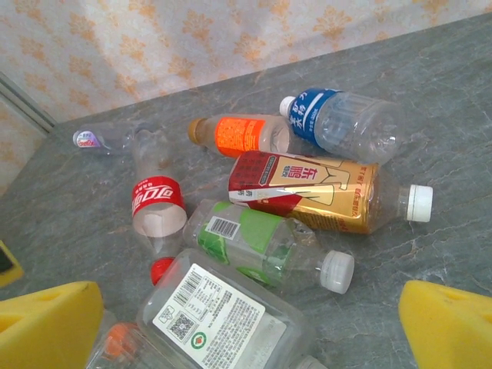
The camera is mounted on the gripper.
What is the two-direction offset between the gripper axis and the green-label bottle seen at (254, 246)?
You'd move 4 mm to the right and 90 mm down.
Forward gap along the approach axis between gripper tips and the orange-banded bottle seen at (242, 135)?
Roughly 272 mm ahead of the tips.
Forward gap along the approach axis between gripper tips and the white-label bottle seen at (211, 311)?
Roughly 104 mm ahead of the tips.
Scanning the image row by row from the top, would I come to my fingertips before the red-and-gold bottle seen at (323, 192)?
No.
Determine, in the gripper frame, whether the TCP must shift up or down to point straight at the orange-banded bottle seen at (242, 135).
Move down.
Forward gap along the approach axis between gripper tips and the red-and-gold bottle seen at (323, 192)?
Roughly 161 mm ahead of the tips.
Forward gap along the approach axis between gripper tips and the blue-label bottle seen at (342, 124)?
Roughly 225 mm ahead of the tips.
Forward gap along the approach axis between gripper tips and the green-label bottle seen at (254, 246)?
Roughly 140 mm ahead of the tips.
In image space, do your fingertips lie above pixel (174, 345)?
Yes.
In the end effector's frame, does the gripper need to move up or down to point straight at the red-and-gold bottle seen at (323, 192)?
It's down in the gripper's frame.
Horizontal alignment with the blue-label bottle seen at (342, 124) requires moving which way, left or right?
Looks like right.
